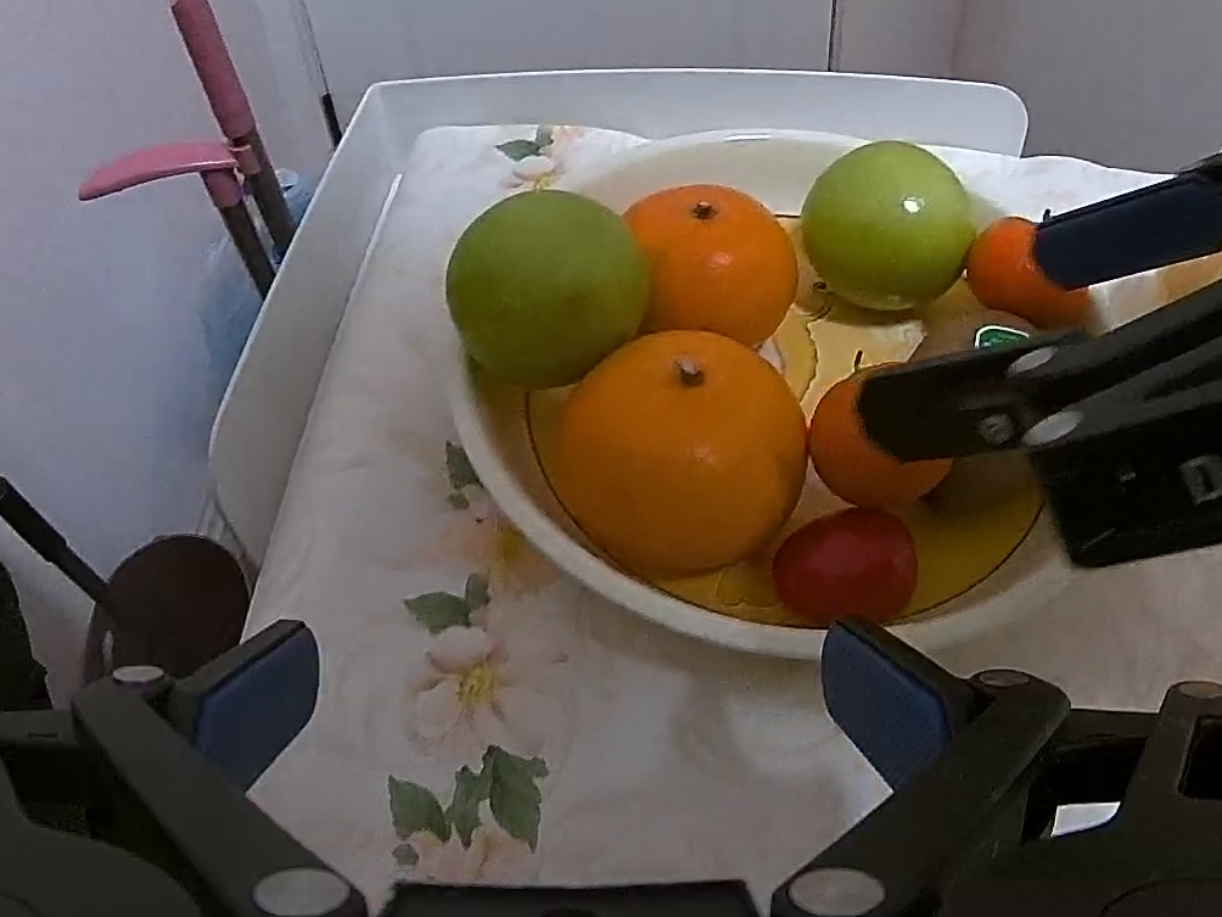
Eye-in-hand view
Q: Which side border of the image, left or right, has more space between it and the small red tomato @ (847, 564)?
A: left
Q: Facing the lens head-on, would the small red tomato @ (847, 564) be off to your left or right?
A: left
